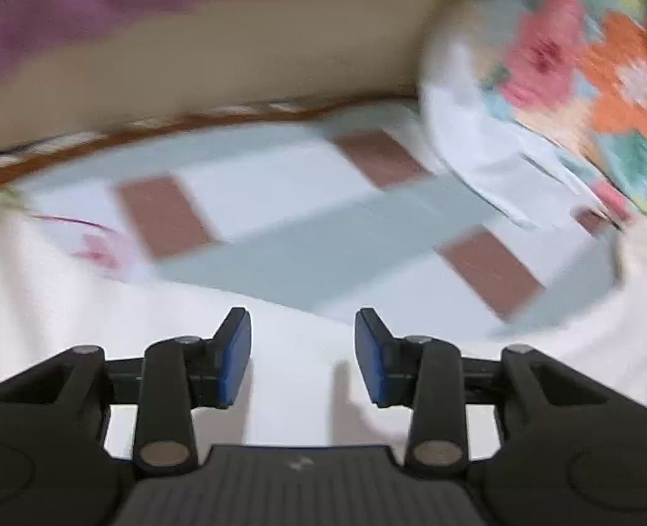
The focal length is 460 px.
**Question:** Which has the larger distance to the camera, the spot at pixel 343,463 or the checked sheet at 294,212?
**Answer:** The checked sheet at 294,212.

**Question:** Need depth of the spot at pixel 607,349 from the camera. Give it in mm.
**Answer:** 317mm.

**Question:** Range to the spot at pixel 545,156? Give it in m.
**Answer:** 0.464m.

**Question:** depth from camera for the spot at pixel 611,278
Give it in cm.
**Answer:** 38.4cm.

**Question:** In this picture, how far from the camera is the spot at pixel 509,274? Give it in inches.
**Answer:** 13.2in.

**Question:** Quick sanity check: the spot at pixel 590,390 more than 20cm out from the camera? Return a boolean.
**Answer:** False

